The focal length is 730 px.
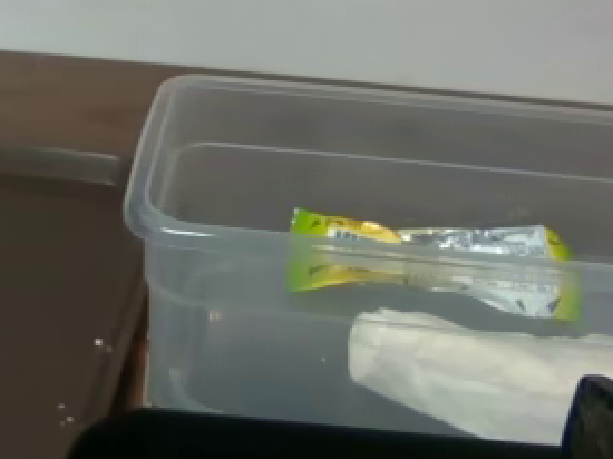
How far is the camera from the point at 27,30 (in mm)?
582

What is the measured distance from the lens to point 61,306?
1.132ft

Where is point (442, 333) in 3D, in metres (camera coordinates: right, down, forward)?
(0.057, 0.044, 0.330)

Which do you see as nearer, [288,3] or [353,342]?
[353,342]

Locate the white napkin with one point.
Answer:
(562, 377)

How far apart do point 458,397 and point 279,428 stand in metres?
0.083

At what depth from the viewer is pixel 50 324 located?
1.095ft

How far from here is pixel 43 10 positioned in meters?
0.574

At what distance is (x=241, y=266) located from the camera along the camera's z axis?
10.06 inches

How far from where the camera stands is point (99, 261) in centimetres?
37.6

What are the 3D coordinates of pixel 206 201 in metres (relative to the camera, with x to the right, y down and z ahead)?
(-0.052, -0.014, 0.366)

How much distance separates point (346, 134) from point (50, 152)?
19.7 centimetres

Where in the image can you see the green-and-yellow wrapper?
(429, 252)

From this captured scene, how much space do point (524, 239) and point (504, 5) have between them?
0.285 meters

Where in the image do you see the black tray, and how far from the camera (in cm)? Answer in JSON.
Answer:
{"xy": [339, 453], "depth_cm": 26.8}

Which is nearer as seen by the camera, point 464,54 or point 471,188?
point 471,188

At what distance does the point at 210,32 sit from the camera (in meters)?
0.590

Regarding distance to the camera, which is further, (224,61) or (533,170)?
(224,61)

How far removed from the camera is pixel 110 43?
1.944 feet

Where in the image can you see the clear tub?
(163, 199)

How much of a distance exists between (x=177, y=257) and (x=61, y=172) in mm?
233
